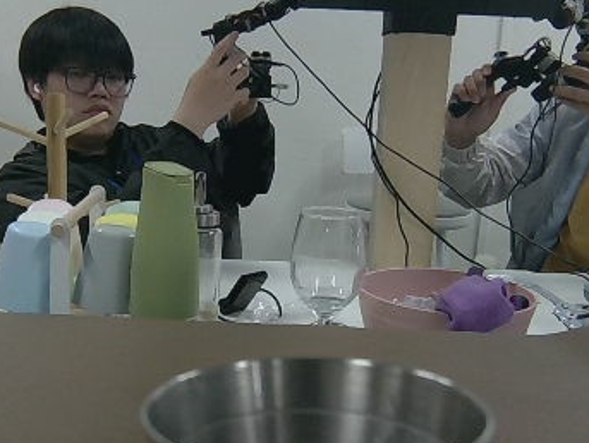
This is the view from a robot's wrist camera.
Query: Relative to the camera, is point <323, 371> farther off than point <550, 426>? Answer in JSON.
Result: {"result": false}
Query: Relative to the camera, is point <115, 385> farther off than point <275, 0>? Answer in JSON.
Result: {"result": false}
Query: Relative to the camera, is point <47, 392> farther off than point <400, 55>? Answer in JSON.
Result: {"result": false}
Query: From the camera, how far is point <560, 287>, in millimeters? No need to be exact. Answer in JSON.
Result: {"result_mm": 1315}
